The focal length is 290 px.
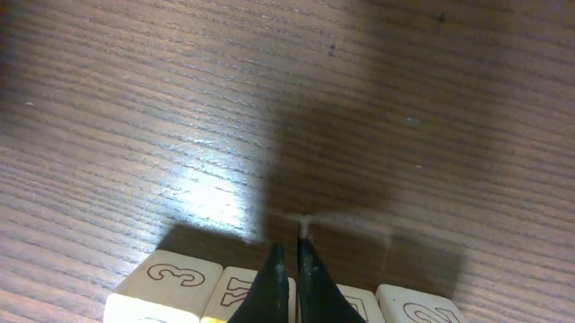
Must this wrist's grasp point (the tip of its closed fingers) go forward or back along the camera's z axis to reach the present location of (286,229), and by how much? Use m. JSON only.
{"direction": "forward", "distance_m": 0.020}

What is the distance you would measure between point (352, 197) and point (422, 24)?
0.066 metres

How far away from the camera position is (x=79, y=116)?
0.111 meters

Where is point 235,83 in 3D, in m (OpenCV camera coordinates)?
(-0.018, -0.028, 0.106)

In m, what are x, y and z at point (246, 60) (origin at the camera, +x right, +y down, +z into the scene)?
(-0.014, -0.036, 0.105)

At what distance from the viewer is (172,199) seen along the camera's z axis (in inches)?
4.52

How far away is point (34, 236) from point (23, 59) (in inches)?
2.79

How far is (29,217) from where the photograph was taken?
119 millimetres

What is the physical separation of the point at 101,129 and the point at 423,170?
0.123 metres

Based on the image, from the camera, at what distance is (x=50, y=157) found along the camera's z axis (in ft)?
0.376

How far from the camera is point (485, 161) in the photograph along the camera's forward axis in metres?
0.106

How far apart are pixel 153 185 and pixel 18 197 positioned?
0.057m

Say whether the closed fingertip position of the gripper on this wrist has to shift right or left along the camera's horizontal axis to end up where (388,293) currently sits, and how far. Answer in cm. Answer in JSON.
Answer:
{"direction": "right", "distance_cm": 3.9}

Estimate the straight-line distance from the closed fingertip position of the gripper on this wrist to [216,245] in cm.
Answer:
3.5

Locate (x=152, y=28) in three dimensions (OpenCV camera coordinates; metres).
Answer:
(-0.048, -0.048, 0.105)

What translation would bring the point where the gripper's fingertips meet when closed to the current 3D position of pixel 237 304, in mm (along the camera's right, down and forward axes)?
(-16, 14, 3)

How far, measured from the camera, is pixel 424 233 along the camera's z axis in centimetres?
11.2

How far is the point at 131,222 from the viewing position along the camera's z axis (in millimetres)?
117

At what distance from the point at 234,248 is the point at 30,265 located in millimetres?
88

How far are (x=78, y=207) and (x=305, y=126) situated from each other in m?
0.097

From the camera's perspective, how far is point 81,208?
117 millimetres

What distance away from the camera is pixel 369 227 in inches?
4.43
